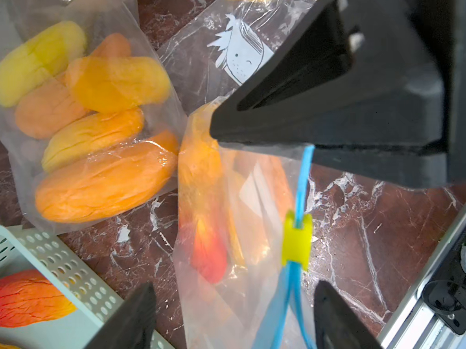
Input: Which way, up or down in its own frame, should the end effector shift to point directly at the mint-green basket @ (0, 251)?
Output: down
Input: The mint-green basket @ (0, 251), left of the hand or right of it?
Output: left
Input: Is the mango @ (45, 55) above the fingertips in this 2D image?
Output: yes
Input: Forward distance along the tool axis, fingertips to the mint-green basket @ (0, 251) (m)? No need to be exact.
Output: ~0.14m
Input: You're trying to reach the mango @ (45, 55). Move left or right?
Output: left
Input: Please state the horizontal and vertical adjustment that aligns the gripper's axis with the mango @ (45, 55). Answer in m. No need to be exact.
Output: left 0.22m, up 0.04m
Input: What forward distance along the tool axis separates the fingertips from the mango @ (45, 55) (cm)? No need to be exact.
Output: ~25cm
